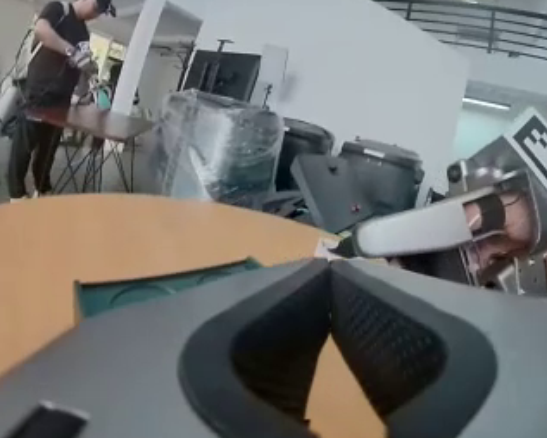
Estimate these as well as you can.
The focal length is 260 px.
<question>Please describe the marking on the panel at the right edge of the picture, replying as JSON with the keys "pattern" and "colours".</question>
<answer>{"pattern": "blocky, square-cornered marker", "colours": ["black", "white"]}</answer>
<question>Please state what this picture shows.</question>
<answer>The picture shows a gripper's dark jaws over an orange-brown tabletop with a green object on it, another device held at the right, and a person standing at a table in the background near plastic-wrapped items and black containers.</answer>
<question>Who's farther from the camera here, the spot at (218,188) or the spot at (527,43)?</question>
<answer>Out of the spot at (218,188) and the spot at (527,43), the one further from the camera is the spot at (527,43).</answer>
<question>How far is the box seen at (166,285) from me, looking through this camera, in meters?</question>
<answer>The distance from the camera to the box seen at (166,285) is 0.4 metres.</answer>
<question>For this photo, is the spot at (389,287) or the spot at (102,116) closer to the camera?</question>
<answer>Comparing the spot at (389,287) and the spot at (102,116), the smaller distance from the camera belongs to the spot at (389,287).</answer>
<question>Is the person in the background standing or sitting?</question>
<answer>The person in the background is standing.</answer>
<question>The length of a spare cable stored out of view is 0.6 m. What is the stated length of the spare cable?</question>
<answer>The stated length of the spare cable is 0.6 m.</answer>
